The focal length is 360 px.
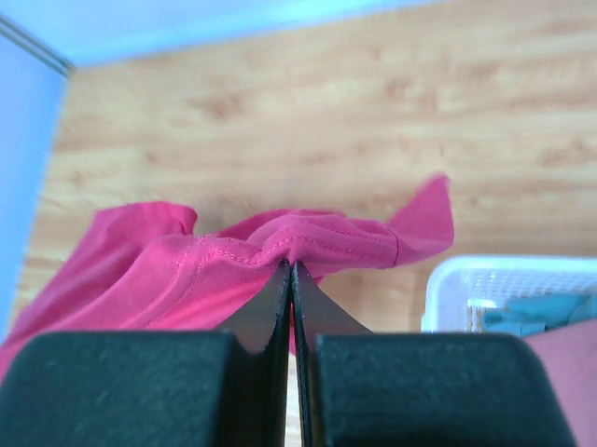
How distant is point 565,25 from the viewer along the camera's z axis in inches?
19.08

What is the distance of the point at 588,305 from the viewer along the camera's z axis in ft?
1.142

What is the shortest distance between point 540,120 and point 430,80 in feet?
0.515

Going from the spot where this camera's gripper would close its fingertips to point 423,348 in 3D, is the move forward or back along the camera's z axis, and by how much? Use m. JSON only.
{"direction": "back", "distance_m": 0.116}

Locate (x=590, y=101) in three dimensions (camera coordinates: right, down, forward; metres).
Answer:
(0.375, -0.153, 0.453)

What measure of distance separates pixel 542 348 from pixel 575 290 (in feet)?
0.233

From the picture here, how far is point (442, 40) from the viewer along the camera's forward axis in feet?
1.769

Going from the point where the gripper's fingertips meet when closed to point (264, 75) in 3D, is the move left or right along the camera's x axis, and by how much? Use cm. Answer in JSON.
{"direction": "left", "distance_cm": 5.2}

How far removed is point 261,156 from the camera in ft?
1.966

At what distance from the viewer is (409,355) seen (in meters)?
0.033

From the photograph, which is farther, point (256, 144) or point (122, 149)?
point (122, 149)

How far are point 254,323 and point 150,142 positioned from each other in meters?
0.686

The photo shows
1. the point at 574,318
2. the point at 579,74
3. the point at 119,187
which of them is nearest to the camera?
the point at 574,318

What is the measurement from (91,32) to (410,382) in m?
0.931

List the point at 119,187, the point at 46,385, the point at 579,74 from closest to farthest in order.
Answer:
the point at 46,385, the point at 579,74, the point at 119,187

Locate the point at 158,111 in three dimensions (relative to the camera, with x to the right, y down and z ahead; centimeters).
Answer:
(-26.8, -21.8, 70.6)

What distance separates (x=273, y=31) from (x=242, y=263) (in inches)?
24.08

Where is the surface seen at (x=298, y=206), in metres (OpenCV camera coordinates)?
(0.006, -0.024, 0.556)

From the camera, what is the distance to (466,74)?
51.5cm

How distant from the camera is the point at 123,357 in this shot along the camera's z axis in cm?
3.3

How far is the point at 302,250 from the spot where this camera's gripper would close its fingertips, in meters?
0.010

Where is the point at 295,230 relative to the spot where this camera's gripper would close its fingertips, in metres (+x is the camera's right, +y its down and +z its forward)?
(0.001, -0.017, 0.005)

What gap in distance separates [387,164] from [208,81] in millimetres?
382

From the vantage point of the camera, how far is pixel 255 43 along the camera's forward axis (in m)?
0.664

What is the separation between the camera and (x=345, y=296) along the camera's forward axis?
500mm

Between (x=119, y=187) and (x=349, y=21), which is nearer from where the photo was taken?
(x=349, y=21)
